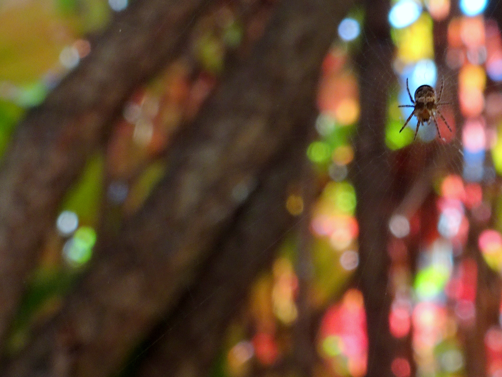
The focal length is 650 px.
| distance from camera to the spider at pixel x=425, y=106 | 0.18m |
